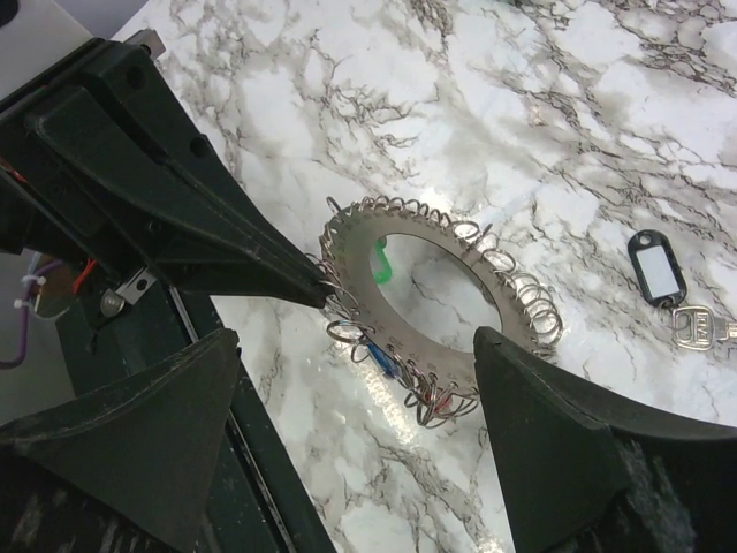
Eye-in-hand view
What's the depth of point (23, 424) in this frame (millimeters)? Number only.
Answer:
77
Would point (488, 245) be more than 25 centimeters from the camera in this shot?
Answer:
Yes.
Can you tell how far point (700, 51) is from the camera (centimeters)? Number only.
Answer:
29.2
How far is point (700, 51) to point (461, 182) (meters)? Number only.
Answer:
0.173
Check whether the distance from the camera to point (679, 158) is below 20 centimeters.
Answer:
No.
